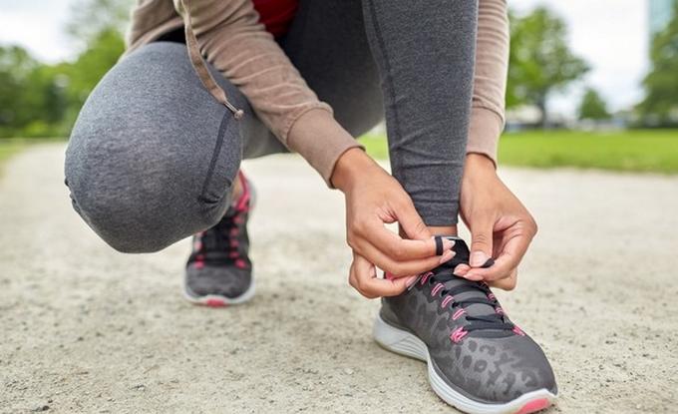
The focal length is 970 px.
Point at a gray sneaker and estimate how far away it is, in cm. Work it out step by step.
Pixel: (222, 257)
Edge pixels: (207, 305), (247, 180)
Apparent span = √((247 - 207)² + (305 - 180)²) = 131 px
True span ≈ 17.2 cm
Distance = focal length · true span / apparent span = 970 · 17.2 / 131 = 127.4 cm
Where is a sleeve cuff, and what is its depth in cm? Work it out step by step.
Pixel: (320, 141)
Edge pixels: (301, 114), (333, 188)
Apparent span = √((333 - 301)² + (188 - 114)²) = 81 px
True span ≈ 8.0 cm
Distance = focal length · true span / apparent span = 970 · 8.0 / 81 = 95.8 cm
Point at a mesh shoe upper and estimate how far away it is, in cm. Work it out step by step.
Pixel: (470, 335)
Edge pixels: (412, 285), (555, 391)
Apparent span = √((555 - 412)² + (391 - 285)²) = 178 px
True span ≈ 16.7 cm
Distance = focal length · true span / apparent span = 970 · 16.7 / 178 = 91.0 cm
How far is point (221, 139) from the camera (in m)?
0.975
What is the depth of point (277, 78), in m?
1.014
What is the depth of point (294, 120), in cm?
98.6
